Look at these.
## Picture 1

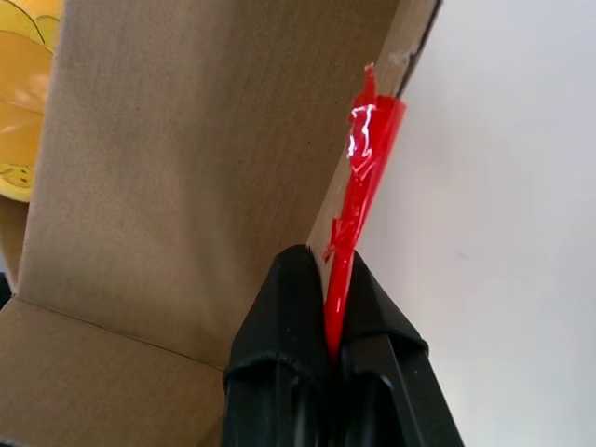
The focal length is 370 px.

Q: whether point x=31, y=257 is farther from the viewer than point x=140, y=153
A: yes
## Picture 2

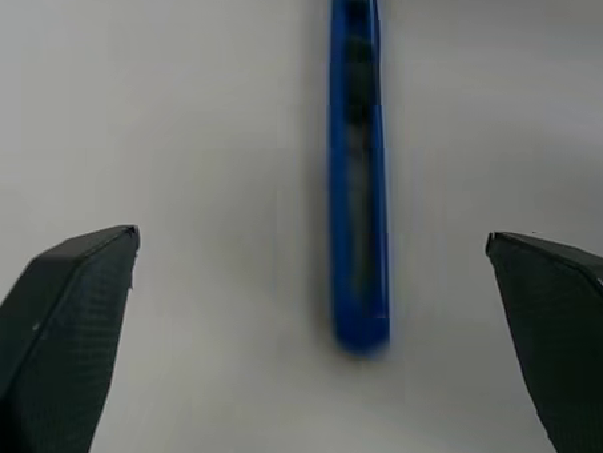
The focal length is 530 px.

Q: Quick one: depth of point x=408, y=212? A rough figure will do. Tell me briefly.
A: 16 cm, roughly.
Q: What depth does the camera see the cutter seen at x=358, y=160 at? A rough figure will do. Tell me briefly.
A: Roughly 16 cm.
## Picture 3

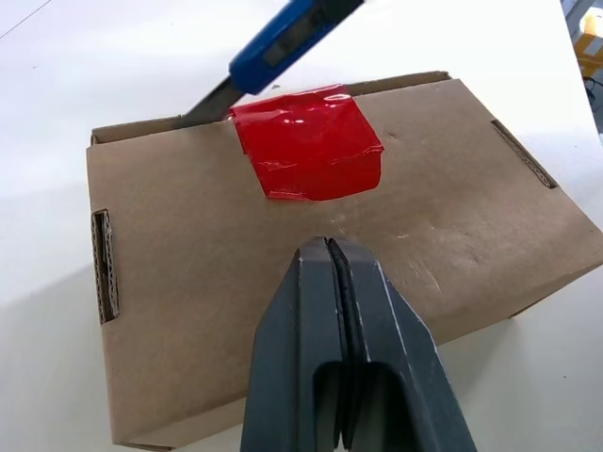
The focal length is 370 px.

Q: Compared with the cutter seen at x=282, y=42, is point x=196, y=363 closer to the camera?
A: yes
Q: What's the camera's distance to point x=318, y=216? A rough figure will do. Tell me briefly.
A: Around 12 cm.
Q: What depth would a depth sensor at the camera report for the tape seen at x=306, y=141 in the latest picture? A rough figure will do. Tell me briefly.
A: Depth: 13 cm.
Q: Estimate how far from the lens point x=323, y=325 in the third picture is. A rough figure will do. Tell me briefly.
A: Roughly 6 cm.
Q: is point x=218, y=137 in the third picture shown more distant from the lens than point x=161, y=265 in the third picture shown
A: yes
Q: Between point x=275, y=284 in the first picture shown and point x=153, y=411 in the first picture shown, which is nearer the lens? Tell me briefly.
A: That's point x=275, y=284 in the first picture shown.
